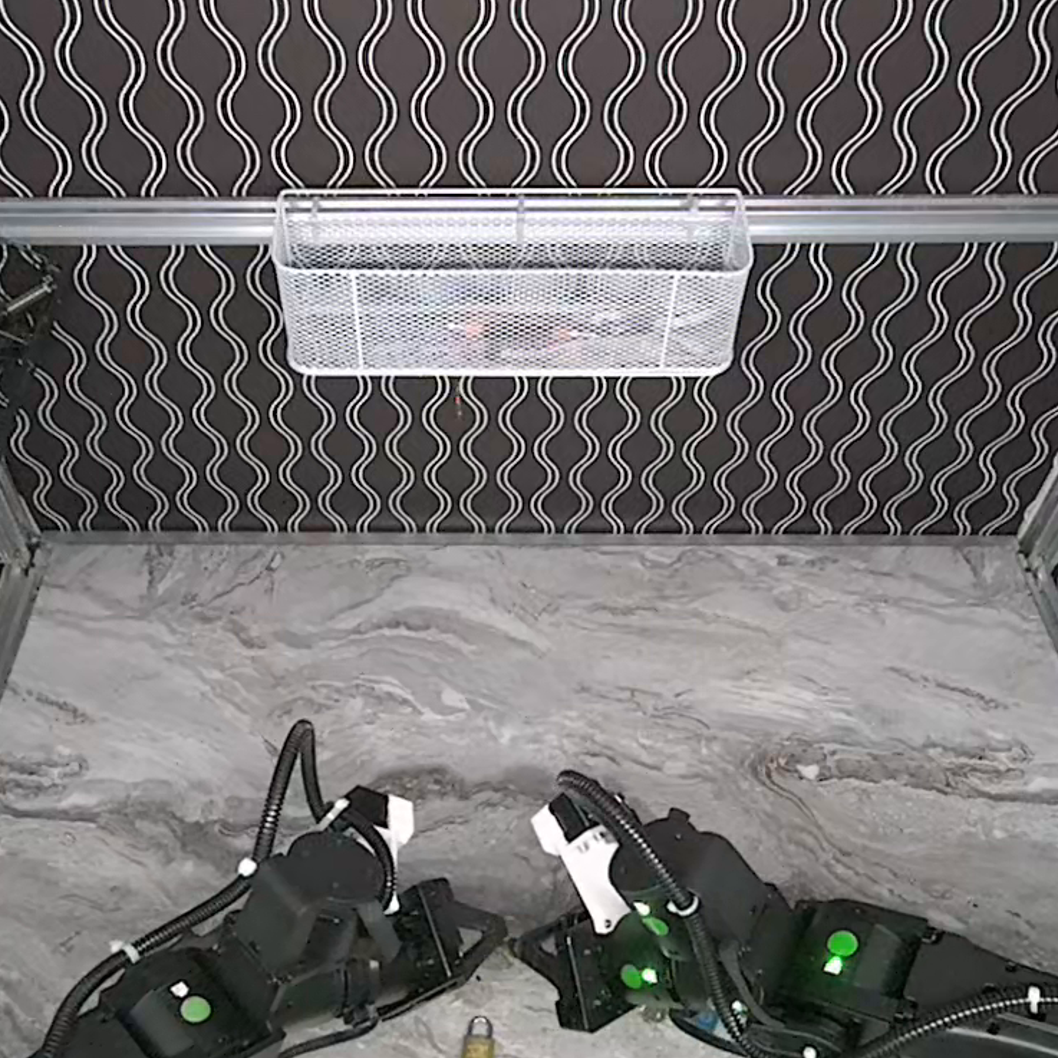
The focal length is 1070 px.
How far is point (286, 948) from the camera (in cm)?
57.7
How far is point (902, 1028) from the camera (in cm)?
51.9
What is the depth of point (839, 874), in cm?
96.3
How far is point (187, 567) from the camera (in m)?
1.20
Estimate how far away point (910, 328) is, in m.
1.05
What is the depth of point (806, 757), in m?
1.04
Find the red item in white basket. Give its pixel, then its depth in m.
(478, 326), 0.973 m
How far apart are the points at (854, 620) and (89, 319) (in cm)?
84.8
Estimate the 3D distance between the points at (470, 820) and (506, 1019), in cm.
19.3
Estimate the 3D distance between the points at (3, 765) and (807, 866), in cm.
76.6
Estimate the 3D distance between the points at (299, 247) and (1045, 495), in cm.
85.6
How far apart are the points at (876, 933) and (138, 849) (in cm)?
66.5
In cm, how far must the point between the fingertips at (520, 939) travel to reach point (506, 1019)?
15.2
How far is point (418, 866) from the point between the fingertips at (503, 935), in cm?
21.9
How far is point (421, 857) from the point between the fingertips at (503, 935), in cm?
22.1
